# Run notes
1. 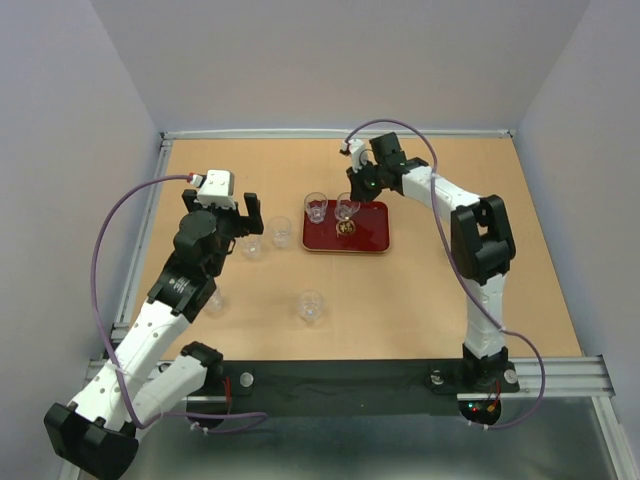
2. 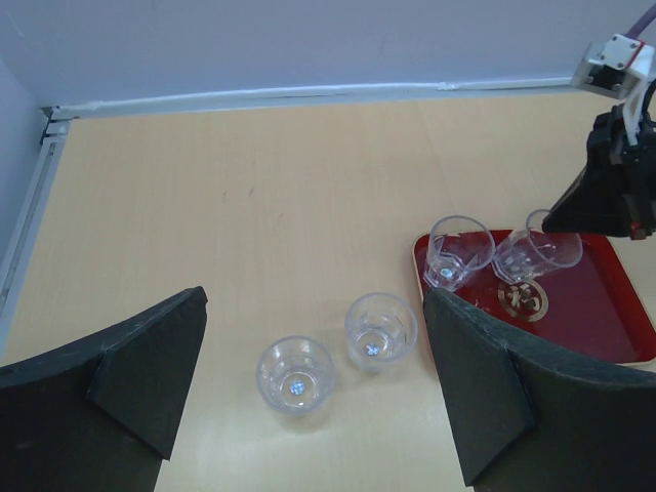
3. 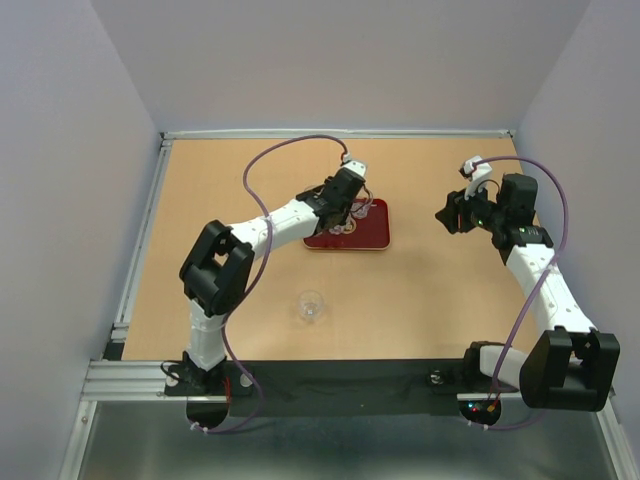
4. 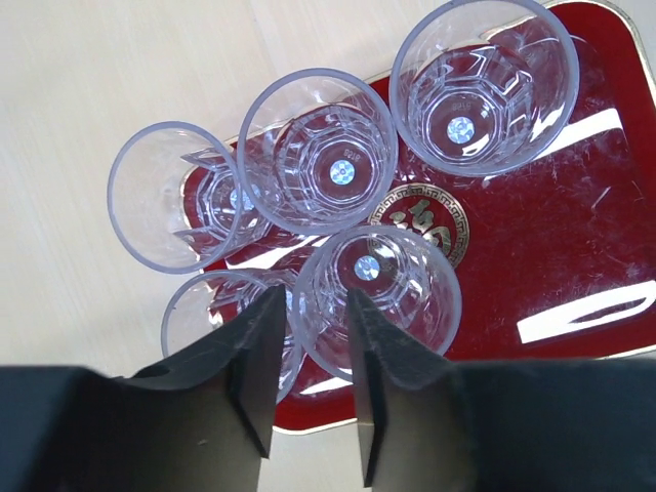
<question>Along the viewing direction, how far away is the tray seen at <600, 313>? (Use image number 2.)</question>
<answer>About 43.3 centimeters.</answer>
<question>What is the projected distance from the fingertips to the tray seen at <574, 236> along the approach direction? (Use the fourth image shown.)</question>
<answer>About 5.1 centimeters.</answer>
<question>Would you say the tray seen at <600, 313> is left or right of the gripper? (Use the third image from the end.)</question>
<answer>Right.</answer>
